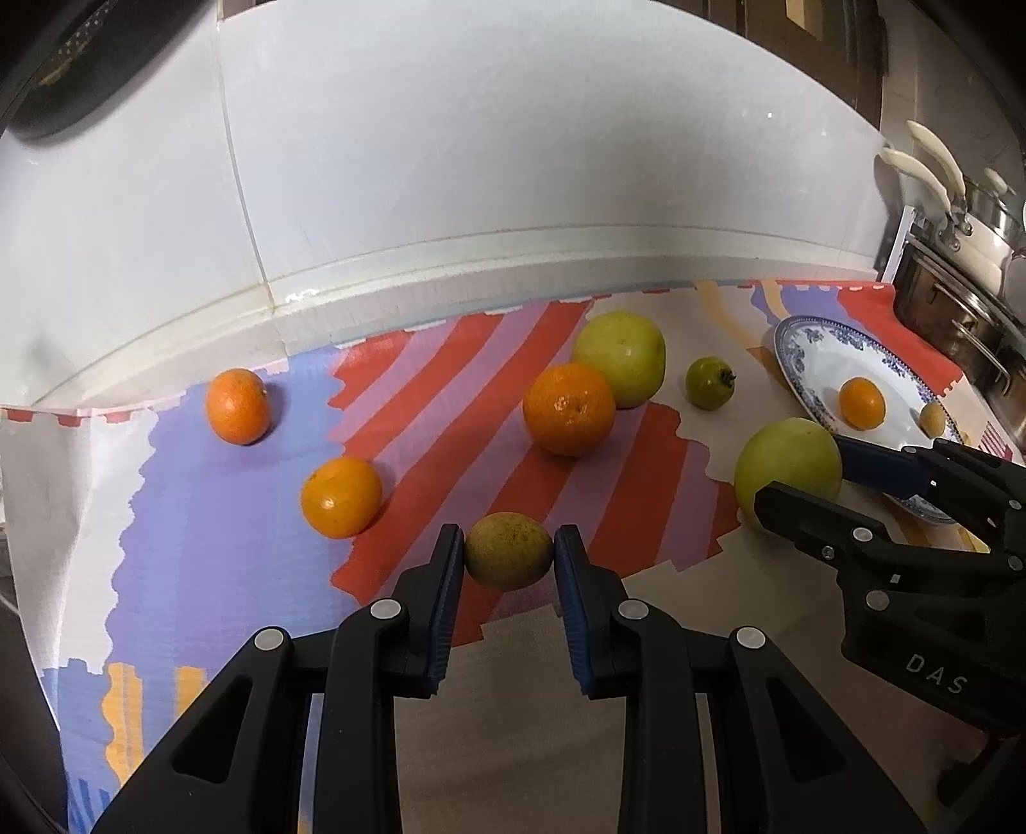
**Question:** Edge to edge, how wide is the orange at (568, 407)? Round it.
**Answer:** 4 cm.

